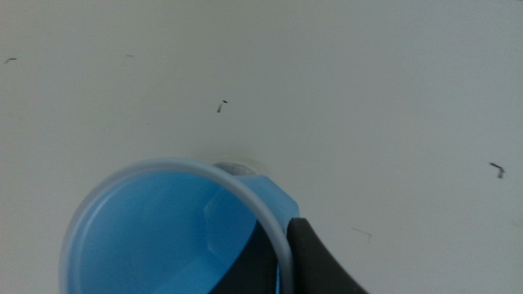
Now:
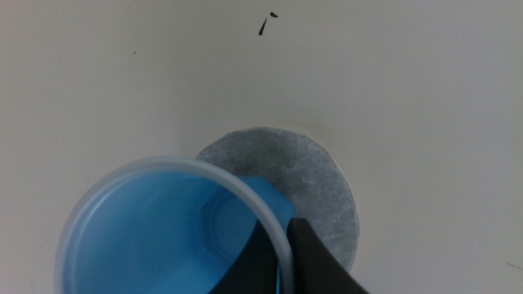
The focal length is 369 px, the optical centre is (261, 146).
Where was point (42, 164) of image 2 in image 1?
[104, 190]
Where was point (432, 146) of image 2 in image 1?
[314, 168]
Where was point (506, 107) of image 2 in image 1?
[347, 147]
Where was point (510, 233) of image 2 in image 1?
[352, 210]
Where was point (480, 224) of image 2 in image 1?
[338, 206]
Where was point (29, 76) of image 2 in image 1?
[97, 139]
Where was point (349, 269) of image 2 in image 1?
on the gripper
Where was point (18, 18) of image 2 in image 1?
[90, 105]
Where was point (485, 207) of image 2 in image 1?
[340, 198]
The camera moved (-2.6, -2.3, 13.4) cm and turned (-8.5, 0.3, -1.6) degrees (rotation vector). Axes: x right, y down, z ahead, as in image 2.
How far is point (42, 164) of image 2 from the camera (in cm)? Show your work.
Match in image 1: (104, 190)
Lens distortion: small
Without the rotation = (104, 190) rotated by (8.5, -0.3, 1.6) degrees = (102, 131)
Shift in x = 102 − 42 = 60 px
Pixels from centre = 102 − 261 = -159 px
Depth = (focal length × move right − pixels from centre × move ahead) ÷ shift = (369 × (-2.6) − (-159) × 13.4) ÷ 60 = (-959.4 − (-2130.6)) ÷ 60 = 1171.2 ÷ 60 = 19.5 cm
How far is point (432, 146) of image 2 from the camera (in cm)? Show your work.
Match in image 1: (314, 168)
Lens distortion: small
Without the rotation = (314, 168) rotated by (8.5, -0.3, 1.6) degrees = (312, 115)
Shift in x = 312 − 432 = -120 px
Pixels from centre = 312 − 261 = 51 px
Depth = (focal length × move right − pixels from centre × move ahead) ÷ shift = (369 × (-2.6) − 51 × 13.4) ÷ (-120) = (-959.4 − 683.4) ÷ (-120) = -1642.8 ÷ (-120) = 13.7 cm
